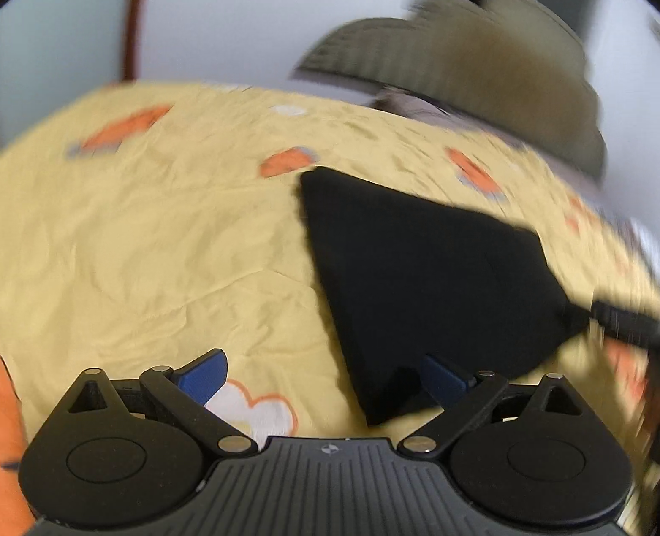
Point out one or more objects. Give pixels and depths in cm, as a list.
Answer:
- bedsheet (142, 249): 20.7 cm

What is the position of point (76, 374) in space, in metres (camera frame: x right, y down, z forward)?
(-0.144, 0.059, 0.125)

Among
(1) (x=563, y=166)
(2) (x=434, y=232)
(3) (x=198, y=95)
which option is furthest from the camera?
(1) (x=563, y=166)

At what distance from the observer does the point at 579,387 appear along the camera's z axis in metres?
0.208

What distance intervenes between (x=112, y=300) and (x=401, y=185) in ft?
1.143

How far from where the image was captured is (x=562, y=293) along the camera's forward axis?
266 mm

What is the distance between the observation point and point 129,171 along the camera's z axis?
27.5 centimetres

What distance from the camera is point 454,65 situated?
1.139 metres

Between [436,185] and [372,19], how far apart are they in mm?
1094

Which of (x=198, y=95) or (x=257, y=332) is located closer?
(x=257, y=332)

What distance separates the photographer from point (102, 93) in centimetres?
48.3

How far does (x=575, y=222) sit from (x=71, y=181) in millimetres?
875

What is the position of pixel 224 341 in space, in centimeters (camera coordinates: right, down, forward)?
(-6.2, 4.3, 17.4)

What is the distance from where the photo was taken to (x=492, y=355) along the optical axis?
189 mm

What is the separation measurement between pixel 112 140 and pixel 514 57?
5.466ft

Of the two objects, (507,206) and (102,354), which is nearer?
(102,354)

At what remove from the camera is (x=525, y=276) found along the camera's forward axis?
26.9cm

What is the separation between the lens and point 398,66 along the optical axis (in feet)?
3.780
